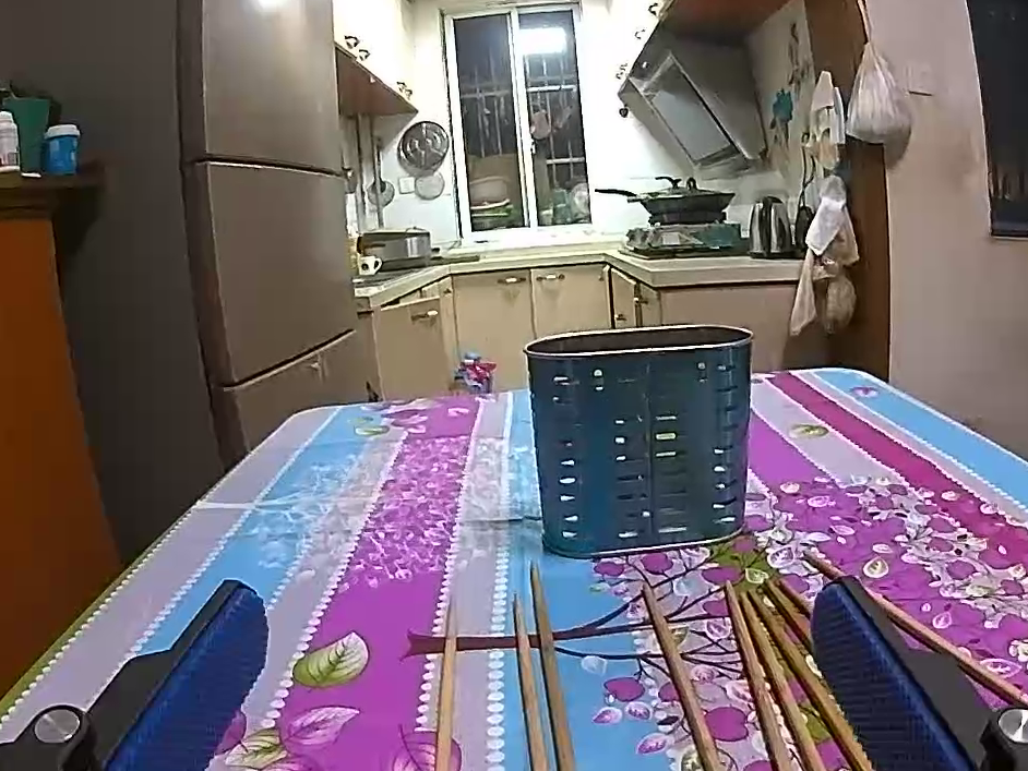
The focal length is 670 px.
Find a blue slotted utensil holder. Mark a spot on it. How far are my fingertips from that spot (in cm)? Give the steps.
Where the fingertips would meet: at (533, 561), depth ≈ 13.1 cm
Blue slotted utensil holder: at (637, 413), depth ≈ 42.2 cm
Forward = object depth − fingertip depth = 42.2 − 13.1 = 29.1 cm
Right of the fingertips ≈ 6.5 cm
Down from the fingertips ≈ -1.7 cm
Distance = √(forward² + right² + down²) = √(29.1² + 6.5² + (-1.7)²) = 29.9 cm
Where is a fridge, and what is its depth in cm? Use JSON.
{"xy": [158, 10], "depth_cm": 82.3}
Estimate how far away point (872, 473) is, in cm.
52.4
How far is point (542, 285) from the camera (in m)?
3.310
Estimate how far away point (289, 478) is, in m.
0.634
